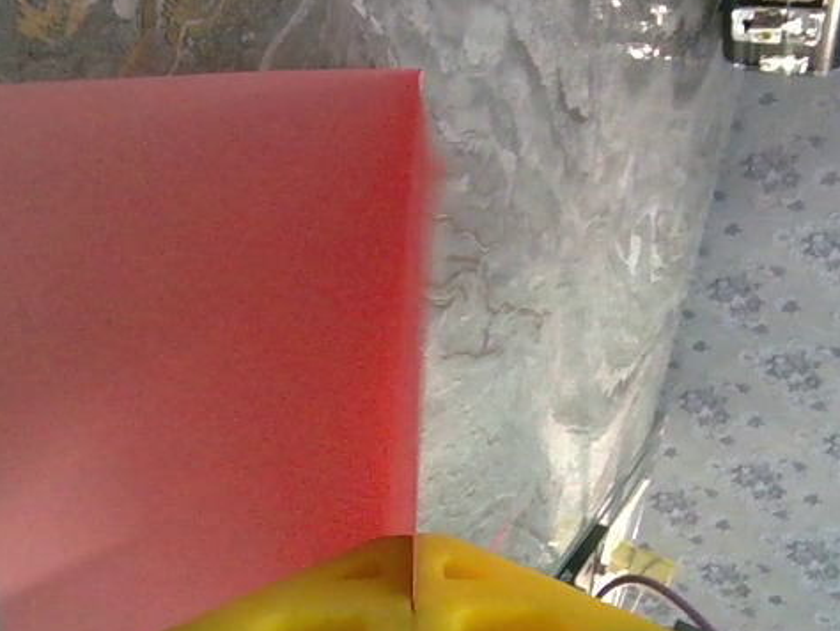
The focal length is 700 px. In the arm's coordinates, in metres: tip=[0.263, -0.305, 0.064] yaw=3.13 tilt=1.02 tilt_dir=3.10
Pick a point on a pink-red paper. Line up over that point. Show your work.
Pink-red paper: at (171, 266)
Spot straight below the gripper: (171, 458)
Gap right in the picture ≈ 0.007 m
Gap up in the picture ≈ 0.032 m
Picture right, in the arm's axes = (cos(yaw), sin(yaw)) = (cos(3.13), sin(3.13)) = (-1.000, 0.012)
Picture up, in the arm's axes = (-sin(yaw), cos(yaw)) = (-0.012, -1.000)
Move = gap right · picture right + gap up · picture up = 0.007 · (-1.000, 0.012) + 0.032 · (-0.012, -1.000) = (-0.007, -0.032) m
New position = tip + move = (0.263, -0.305) + (-0.007, -0.032) = (0.256, -0.337) m
Length of the move = √((-0.007)² + (-0.032)²) = 0.033 m
Lined up already (within 0.02 m)? 0.033 ≥ 0.02, so no
